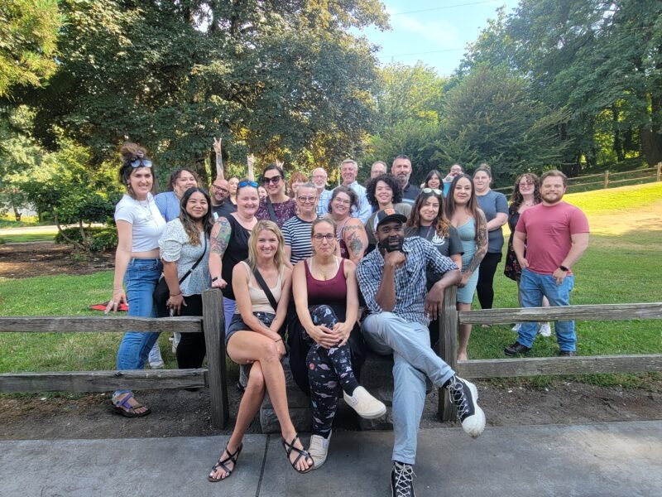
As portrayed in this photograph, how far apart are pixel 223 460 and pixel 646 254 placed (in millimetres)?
11350

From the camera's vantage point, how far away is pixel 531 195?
5.18m

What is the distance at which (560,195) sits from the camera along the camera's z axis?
3.99 m

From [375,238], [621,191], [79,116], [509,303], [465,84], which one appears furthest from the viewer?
[465,84]

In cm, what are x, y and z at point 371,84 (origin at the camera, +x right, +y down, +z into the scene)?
(165, -664, 1570)

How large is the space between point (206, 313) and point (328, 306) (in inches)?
38.3

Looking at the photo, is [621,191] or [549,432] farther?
[621,191]

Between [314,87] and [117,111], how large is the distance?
679cm

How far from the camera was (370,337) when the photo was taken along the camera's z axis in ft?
10.1

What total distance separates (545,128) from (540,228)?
24.5m

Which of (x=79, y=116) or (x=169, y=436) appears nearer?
(x=169, y=436)

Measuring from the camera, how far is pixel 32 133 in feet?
47.2

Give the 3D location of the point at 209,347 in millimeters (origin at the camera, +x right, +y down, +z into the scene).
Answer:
(-969, 790, 3105)

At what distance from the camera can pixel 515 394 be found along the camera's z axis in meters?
3.70

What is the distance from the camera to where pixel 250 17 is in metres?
14.1

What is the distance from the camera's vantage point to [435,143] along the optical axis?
82.6 ft

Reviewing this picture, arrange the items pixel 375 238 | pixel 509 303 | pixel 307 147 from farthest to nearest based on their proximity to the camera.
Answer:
pixel 307 147, pixel 509 303, pixel 375 238

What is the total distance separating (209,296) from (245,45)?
45.0 ft

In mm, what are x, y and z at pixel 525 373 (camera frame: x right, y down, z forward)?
(1576, 1007, 3143)

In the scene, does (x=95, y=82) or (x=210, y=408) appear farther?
(x=95, y=82)

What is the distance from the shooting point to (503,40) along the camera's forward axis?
34.6m

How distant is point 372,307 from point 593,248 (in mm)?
10861

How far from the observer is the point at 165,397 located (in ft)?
12.4
